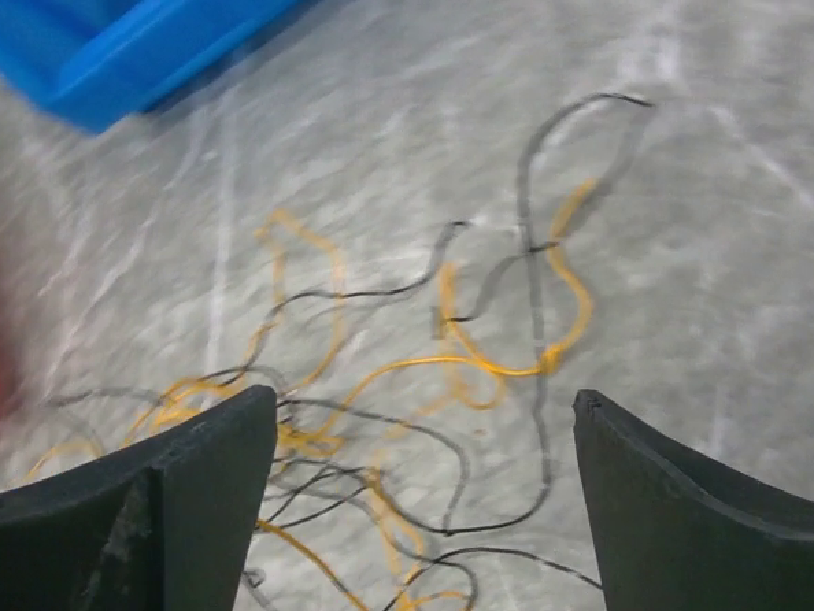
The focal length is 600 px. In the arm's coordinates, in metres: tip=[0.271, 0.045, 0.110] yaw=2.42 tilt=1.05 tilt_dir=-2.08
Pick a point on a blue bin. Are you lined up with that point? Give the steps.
Blue bin: at (93, 55)
Where the gripper would land if lowered vertically: (519, 405)
Error right in the image ≈ -0.182 m
Error up in the image ≈ 0.160 m
Image right, in the arm's axes = (cos(yaw), sin(yaw)) = (cos(2.42), sin(2.42)) = (-0.751, 0.661)
Image up, in the arm's axes = (-sin(yaw), cos(yaw)) = (-0.661, -0.751)
Move = error right * image right + error up * image up = -0.182 * (-0.751, 0.661) + 0.160 * (-0.661, -0.751) = (0.031, -0.240) m
Target = tip + move = (0.271, 0.045) + (0.031, -0.240) = (0.302, -0.195) m
Distance to move = sqrt(0.031^2 + (-0.240)^2) = 0.242 m
Lined up (within 0.02 m)? 0.242 >= 0.02, so no
